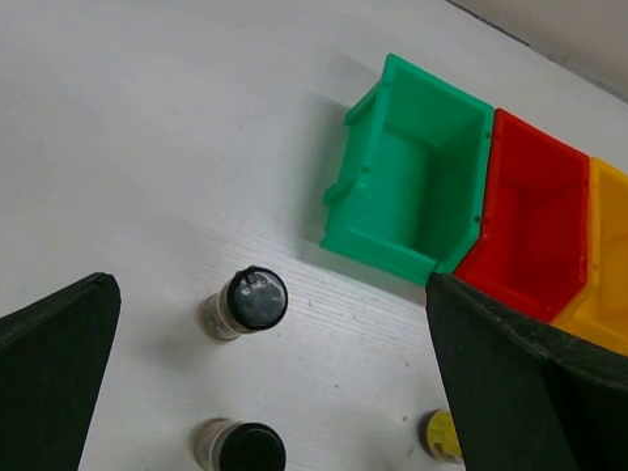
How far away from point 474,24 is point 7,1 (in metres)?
0.513

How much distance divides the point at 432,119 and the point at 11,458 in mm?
481

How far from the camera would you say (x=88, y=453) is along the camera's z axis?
13.95 inches

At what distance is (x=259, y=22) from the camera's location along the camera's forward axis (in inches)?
20.18

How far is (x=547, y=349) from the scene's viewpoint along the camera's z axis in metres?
0.090

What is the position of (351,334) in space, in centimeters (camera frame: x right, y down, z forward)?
(3.2, 8.7, 45.6)

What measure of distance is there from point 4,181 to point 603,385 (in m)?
0.420

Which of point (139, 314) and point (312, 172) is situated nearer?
point (139, 314)

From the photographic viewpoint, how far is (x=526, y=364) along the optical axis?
0.090 metres

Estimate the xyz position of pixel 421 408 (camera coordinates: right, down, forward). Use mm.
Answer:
(96, 155, 463)

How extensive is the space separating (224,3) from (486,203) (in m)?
0.319

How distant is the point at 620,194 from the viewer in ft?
1.823

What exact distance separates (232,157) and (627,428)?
0.421 m

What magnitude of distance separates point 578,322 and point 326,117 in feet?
1.030

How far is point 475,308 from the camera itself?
11.5 centimetres

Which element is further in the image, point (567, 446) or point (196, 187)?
point (196, 187)

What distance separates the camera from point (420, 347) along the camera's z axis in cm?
48.0

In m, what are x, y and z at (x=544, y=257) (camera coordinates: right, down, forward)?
(0.230, 0.021, 0.520)

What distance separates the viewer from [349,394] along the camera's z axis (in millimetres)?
441

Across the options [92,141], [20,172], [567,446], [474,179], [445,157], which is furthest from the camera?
[445,157]

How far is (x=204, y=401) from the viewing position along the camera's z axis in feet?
1.291

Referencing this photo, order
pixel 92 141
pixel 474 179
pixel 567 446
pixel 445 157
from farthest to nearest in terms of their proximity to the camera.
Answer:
pixel 445 157 → pixel 474 179 → pixel 92 141 → pixel 567 446

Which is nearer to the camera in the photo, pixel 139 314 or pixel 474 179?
pixel 139 314
